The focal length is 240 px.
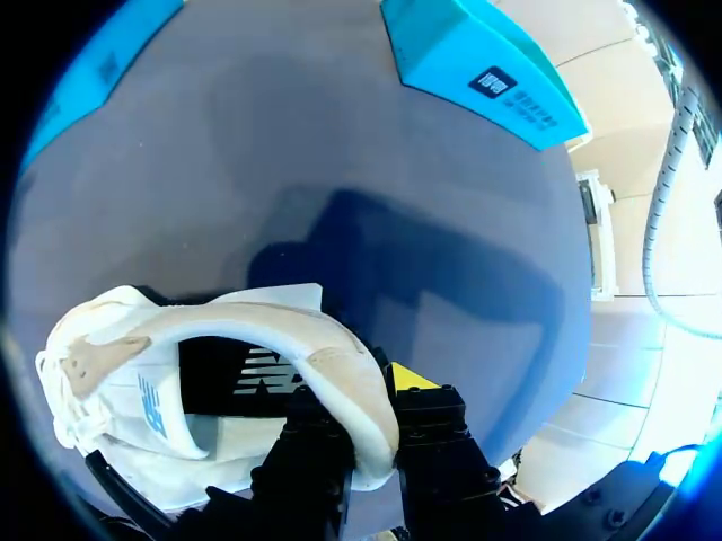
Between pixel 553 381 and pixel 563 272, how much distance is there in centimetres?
24.5

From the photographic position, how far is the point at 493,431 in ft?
0.952

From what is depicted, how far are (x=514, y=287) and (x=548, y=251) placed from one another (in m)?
0.149

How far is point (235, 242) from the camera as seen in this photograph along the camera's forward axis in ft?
0.527

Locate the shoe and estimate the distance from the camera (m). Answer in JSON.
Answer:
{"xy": [226, 321], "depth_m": 0.073}

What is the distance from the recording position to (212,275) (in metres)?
0.153

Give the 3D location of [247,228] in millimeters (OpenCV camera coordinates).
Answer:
(-102, -39, 165)

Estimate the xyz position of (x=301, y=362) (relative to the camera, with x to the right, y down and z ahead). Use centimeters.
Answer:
(-2.4, 2.7, 7.1)

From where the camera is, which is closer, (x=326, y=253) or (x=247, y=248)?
(x=247, y=248)

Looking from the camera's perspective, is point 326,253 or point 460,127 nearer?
point 326,253

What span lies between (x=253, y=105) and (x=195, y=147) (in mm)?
68

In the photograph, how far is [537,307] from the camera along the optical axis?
0.333m

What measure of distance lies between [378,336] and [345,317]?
3.6cm

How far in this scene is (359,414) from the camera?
65 mm

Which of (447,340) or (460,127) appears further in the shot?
(460,127)

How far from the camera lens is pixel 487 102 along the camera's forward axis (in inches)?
9.94

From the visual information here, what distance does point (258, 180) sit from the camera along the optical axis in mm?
168

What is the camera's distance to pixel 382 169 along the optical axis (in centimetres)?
21.6
